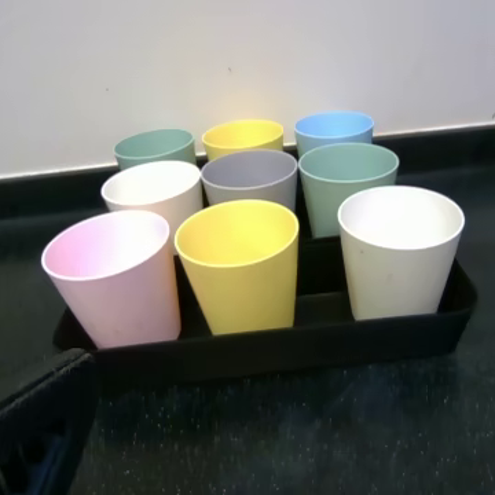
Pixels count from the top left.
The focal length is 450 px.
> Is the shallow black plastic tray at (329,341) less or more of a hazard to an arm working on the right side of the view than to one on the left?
more
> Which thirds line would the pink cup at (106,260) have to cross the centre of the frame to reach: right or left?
right
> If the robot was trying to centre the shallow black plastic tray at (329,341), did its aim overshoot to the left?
yes
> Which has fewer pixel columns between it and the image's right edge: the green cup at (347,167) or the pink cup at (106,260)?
the green cup
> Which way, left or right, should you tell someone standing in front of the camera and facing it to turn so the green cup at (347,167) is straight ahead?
left
